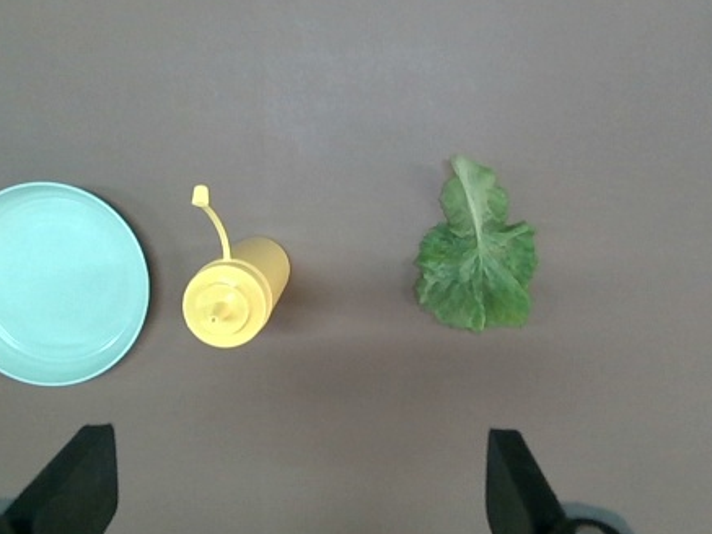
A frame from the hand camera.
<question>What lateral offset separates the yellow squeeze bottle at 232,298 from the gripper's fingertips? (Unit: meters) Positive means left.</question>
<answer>0.069</answer>
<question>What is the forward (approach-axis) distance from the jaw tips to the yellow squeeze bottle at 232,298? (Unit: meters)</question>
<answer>0.279</answer>
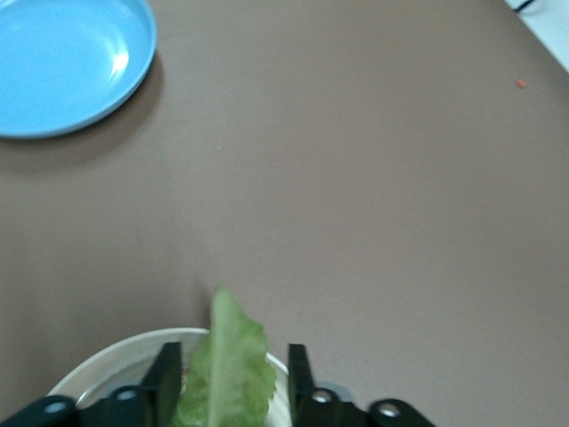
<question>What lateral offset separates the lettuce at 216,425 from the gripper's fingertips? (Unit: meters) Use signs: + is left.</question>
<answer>0.013</answer>
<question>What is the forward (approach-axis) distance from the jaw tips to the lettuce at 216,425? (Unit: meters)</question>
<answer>0.036</answer>
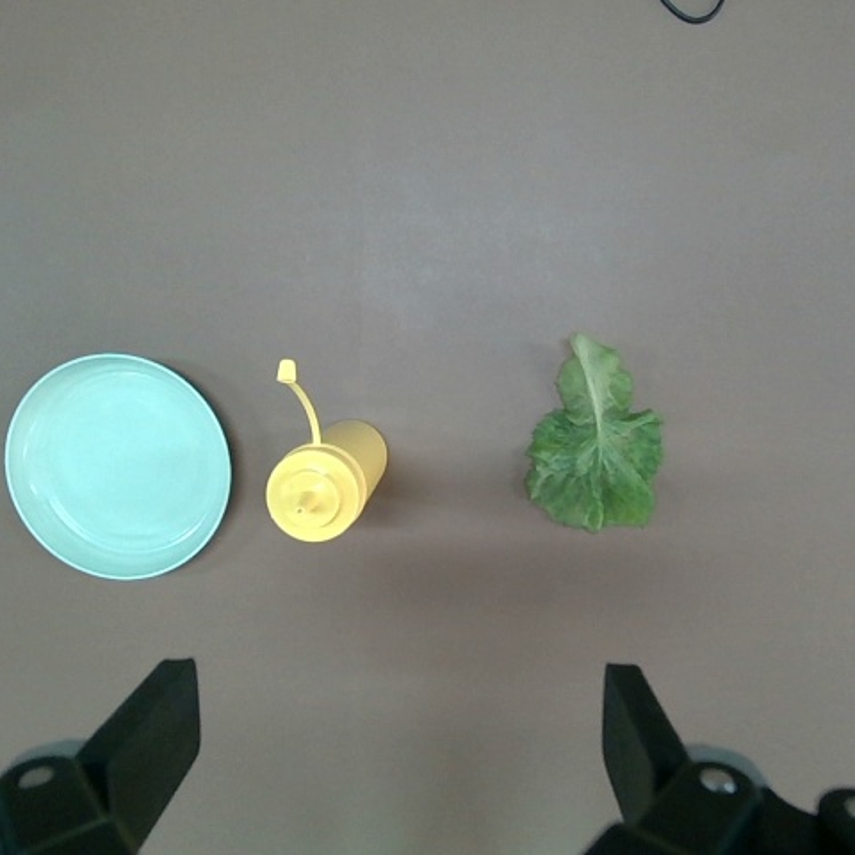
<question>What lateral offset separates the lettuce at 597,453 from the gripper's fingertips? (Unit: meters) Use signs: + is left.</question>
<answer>-0.137</answer>
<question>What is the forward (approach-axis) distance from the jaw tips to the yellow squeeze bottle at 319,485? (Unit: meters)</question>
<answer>0.272</answer>
